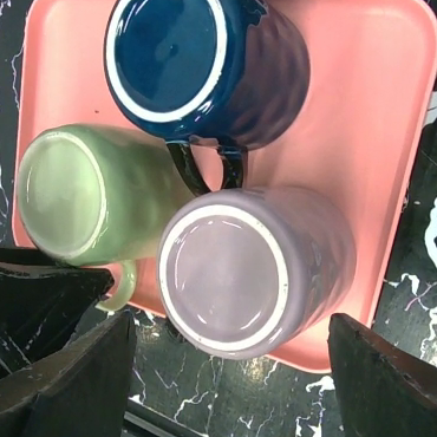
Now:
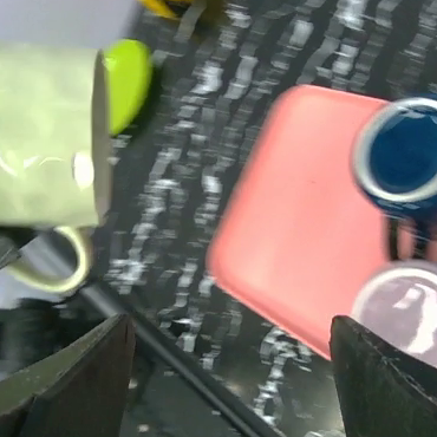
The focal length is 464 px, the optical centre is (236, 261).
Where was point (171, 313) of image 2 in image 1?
hidden
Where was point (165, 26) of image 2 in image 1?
out of view
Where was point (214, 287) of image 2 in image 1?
hidden
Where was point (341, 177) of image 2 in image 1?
hidden
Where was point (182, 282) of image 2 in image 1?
out of view
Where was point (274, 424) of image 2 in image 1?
[145, 403]
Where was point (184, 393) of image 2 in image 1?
hidden
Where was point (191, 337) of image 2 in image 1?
hidden
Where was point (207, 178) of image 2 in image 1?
out of view
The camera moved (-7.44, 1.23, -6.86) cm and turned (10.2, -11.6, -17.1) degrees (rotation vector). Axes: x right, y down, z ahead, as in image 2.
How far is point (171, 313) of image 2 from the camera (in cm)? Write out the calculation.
Same point in image 1: hidden, so can't triangulate
Estimated depth ~ 53.4 cm
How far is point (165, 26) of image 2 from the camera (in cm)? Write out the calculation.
Same point in image 1: out of view, so can't triangulate
Estimated depth ~ 64.4 cm
